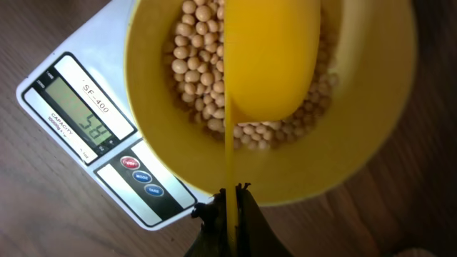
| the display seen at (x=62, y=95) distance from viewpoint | 16.0 centimeters |
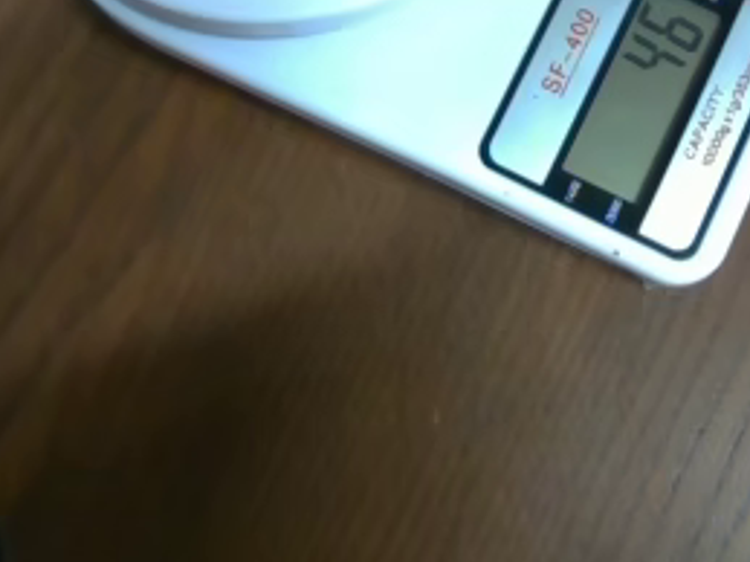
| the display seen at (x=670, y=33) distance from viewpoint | 22.4 centimeters |
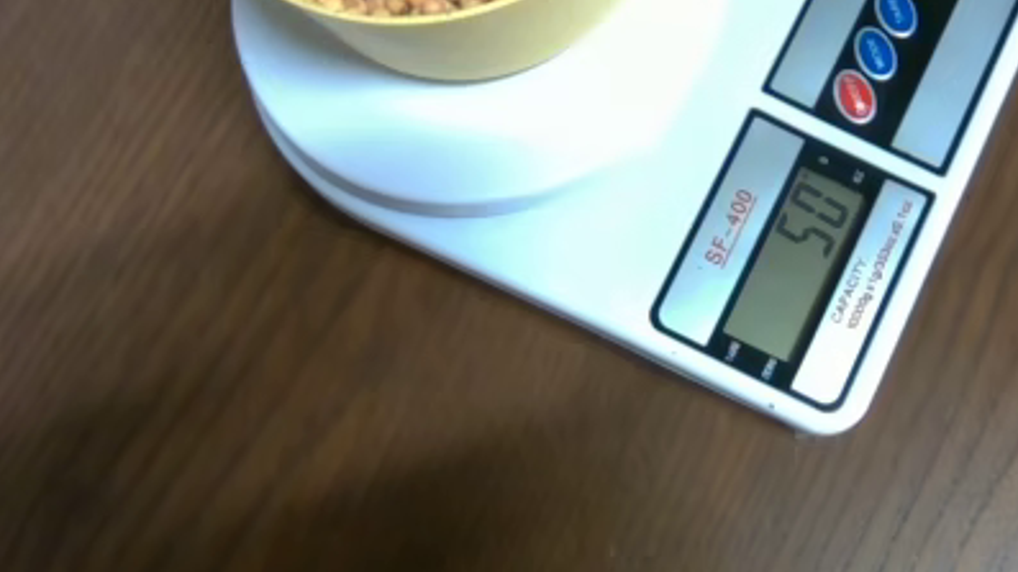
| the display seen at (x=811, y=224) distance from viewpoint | 22.4 centimeters |
